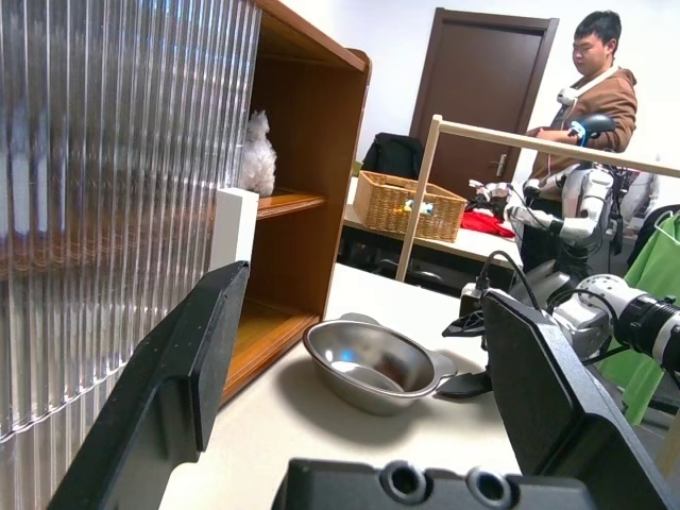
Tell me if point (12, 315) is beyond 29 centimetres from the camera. No.
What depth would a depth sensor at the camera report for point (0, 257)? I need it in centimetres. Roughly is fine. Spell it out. Sixteen centimetres.
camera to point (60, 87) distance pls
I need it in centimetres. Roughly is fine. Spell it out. Sixteen centimetres.
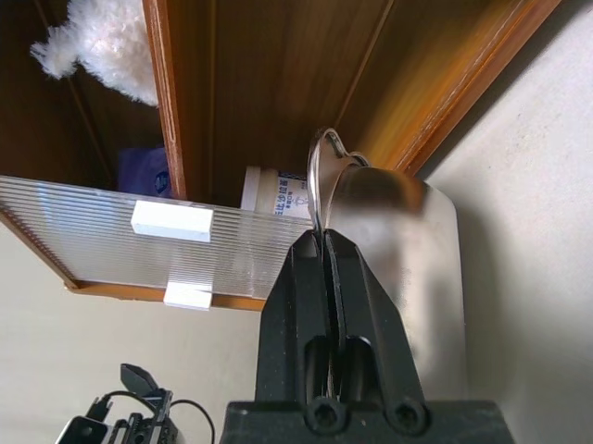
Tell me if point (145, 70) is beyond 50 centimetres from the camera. No.
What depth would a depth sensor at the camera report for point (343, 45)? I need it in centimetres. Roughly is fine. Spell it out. Thirty-nine centimetres.
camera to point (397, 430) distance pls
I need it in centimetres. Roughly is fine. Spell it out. Six centimetres.
